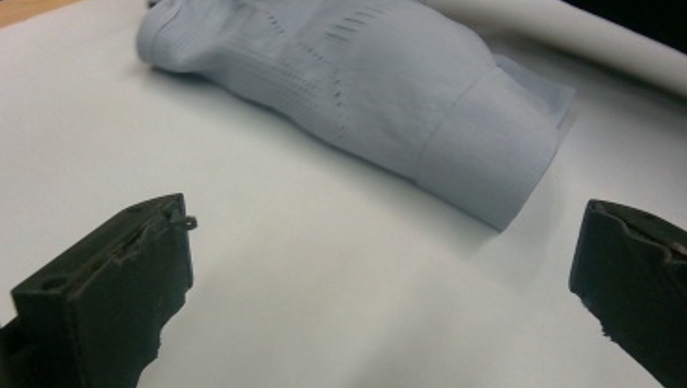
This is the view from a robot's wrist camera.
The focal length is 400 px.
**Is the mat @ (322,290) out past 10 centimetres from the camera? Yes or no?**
yes

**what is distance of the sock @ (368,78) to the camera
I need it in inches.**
9.0

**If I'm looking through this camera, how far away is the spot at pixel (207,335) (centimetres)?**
17.1

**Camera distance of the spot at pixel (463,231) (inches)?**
8.5

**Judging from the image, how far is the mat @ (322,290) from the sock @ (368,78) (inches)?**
4.7

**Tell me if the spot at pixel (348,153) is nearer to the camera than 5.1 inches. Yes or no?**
no

